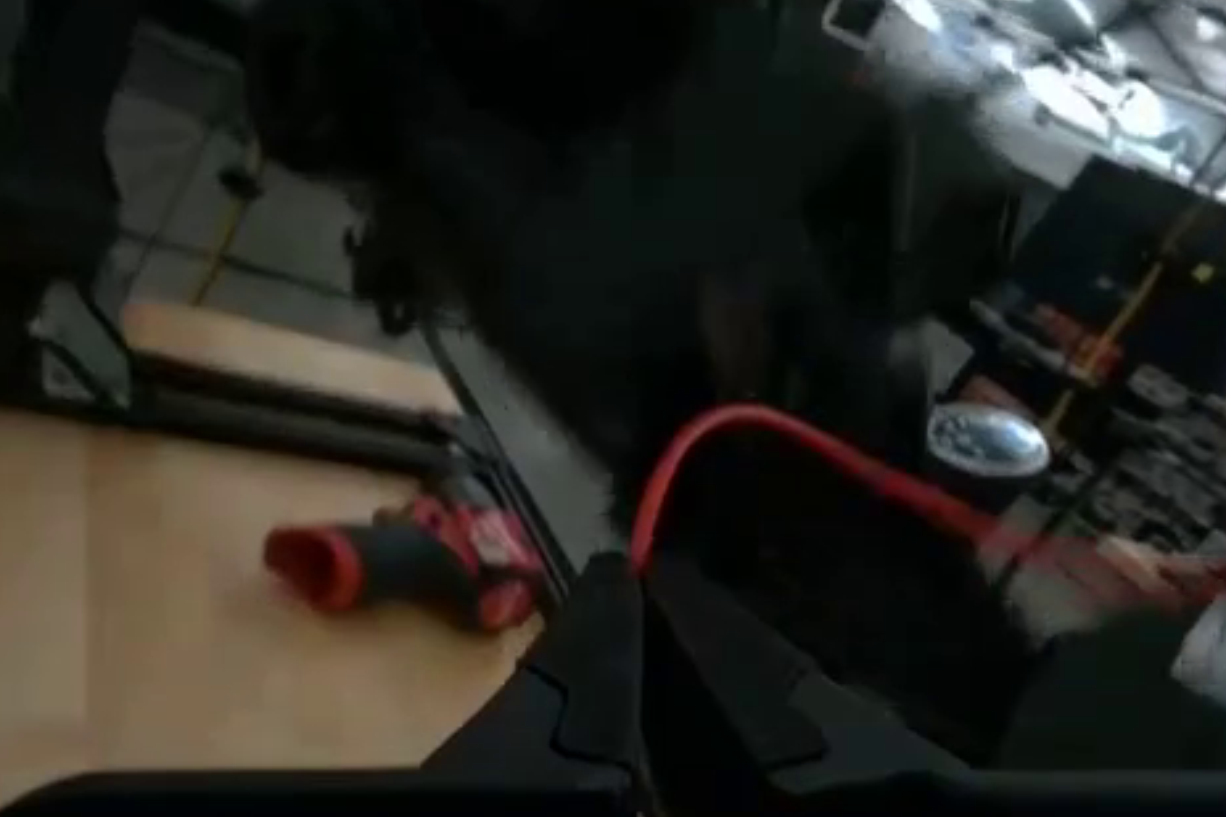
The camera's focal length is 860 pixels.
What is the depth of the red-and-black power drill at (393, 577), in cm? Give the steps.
Real size: about 14.3 cm
Endpoints: (314, 606), (521, 533)
Apparent size = sqrt((521 - 314)^2 + (606 - 533)^2) = 219 px
Depth = focal length * real size / apparent size = 860 * 14.3 / 219 = 56.2 cm
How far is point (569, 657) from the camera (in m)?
0.07
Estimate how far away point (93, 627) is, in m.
0.43
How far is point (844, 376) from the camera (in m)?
0.16
